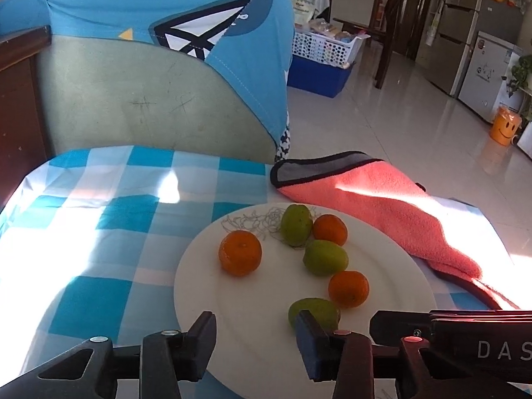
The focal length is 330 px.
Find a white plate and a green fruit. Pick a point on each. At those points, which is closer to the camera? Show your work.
White plate: pixel (256, 359), depth ≈ 19.4 cm
Green fruit: pixel (326, 259), depth ≈ 24.6 cm
Compare the depths: 19.4 < 24.6
Closer to the camera: white plate
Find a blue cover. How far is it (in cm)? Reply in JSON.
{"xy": [229, 18], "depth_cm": 27.9}
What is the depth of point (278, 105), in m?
0.358
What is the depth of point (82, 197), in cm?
31.2
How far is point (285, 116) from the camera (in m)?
0.380
